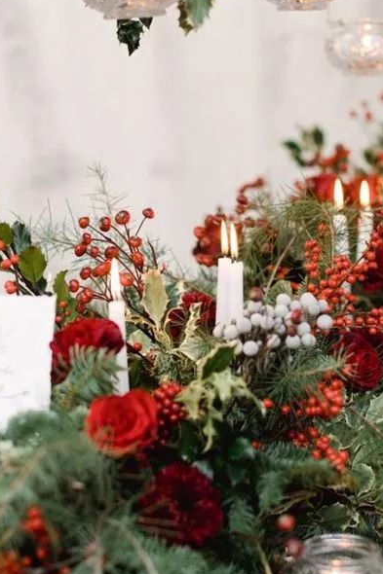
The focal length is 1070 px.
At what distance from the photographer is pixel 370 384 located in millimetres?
1212

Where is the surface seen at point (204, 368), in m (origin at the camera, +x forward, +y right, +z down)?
(1.05, 0.01, 0.08)

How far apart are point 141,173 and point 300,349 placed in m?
1.76

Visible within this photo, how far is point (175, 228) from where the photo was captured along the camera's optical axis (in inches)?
115

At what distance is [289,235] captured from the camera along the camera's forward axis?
58.4 inches

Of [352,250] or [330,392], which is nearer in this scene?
[330,392]

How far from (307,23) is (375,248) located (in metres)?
1.58

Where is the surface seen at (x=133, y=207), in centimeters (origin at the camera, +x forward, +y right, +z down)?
(283, -15, -21)

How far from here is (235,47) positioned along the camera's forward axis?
111 inches

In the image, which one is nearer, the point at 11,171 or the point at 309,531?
the point at 309,531

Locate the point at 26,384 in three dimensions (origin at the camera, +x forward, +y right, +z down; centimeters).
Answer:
(105, -16, 9)

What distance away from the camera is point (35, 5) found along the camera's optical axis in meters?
2.66

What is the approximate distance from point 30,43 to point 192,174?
1.82 ft

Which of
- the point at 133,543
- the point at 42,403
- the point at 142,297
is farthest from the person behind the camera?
the point at 142,297

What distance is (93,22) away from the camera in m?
2.70

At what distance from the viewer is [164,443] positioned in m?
1.04

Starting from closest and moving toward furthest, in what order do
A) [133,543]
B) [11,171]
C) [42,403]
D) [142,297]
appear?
[133,543] → [42,403] → [142,297] → [11,171]

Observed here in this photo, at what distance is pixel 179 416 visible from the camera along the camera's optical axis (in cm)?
103

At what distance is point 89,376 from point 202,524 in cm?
17

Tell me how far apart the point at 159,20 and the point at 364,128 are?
620 mm

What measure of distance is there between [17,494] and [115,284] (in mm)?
345

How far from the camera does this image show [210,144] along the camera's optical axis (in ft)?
9.45

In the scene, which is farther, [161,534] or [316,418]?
[316,418]
